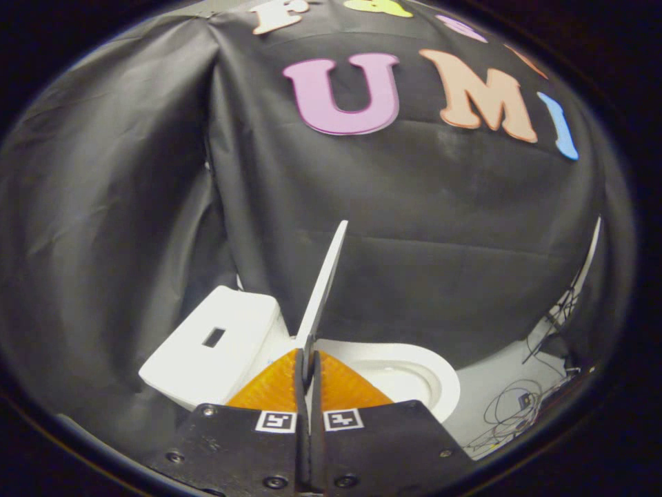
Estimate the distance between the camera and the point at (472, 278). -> Approx. 0.562 m.
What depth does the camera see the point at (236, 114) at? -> Approx. 0.500 m.
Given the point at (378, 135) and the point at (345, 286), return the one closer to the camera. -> The point at (378, 135).
